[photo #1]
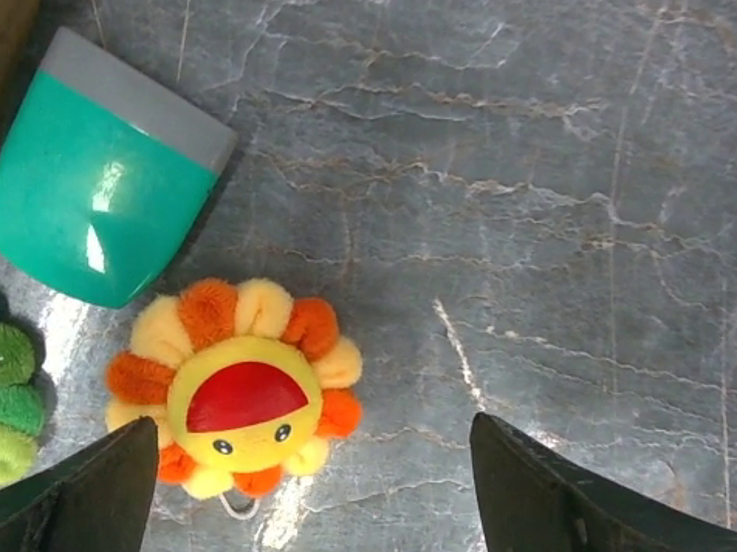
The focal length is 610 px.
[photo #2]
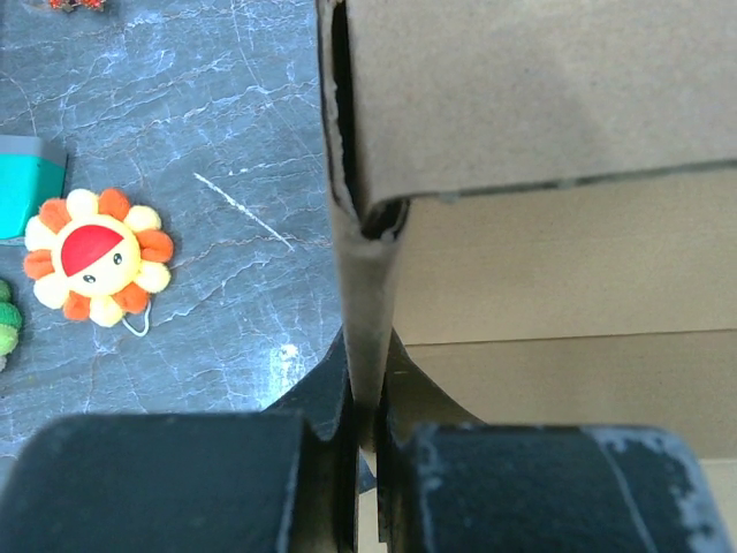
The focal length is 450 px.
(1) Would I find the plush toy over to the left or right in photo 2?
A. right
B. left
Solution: B
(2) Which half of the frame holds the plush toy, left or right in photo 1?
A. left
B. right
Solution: A
